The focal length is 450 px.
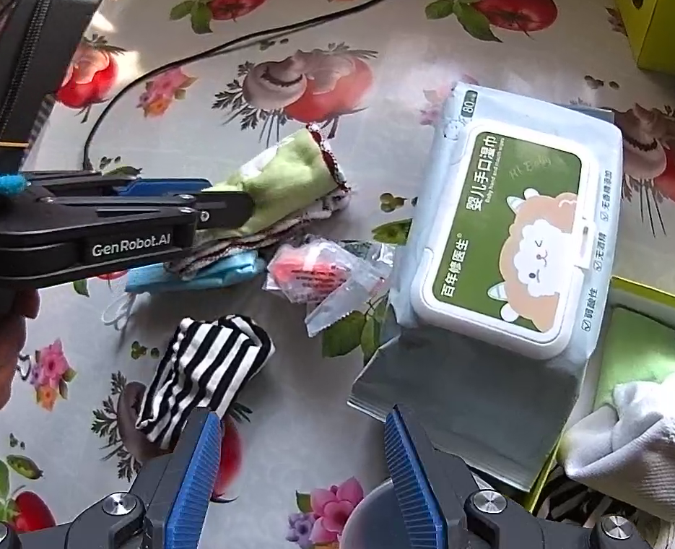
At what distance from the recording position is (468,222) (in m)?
0.171

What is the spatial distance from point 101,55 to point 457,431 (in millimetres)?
432

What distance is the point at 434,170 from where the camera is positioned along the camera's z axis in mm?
192

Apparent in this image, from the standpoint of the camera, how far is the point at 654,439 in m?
0.126

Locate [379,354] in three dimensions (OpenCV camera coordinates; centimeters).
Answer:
(1.8, 3.4, 18.8)

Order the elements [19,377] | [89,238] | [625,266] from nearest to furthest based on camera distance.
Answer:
[89,238] → [625,266] → [19,377]

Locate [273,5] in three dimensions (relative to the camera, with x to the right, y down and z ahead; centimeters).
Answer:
(-5.2, -24.3, 34.4)

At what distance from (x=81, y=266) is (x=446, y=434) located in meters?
0.162

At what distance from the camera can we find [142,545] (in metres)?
0.066

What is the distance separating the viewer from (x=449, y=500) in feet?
0.259

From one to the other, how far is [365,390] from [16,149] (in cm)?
17.3

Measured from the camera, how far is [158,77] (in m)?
0.352

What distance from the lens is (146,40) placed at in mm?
364

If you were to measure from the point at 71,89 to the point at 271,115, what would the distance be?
0.715 ft

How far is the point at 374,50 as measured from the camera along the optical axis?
0.295m

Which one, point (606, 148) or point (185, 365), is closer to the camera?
point (606, 148)

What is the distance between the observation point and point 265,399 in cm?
24.0

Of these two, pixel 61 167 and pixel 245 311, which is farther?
pixel 61 167

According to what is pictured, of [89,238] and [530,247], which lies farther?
[530,247]

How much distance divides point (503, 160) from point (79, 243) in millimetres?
166

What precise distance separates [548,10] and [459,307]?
271mm

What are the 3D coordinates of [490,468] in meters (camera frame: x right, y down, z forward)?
(0.069, 0.084, 0.174)

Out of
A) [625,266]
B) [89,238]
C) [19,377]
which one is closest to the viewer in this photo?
[89,238]
